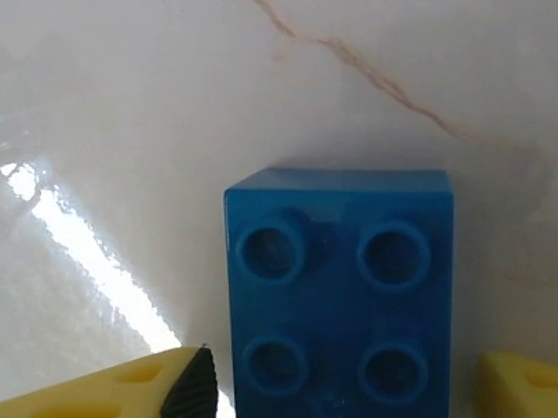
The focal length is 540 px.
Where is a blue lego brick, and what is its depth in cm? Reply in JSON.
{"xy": [341, 254], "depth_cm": 7.4}
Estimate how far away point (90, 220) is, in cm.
9.9
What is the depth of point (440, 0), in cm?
8.3
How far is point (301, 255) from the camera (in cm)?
7.3
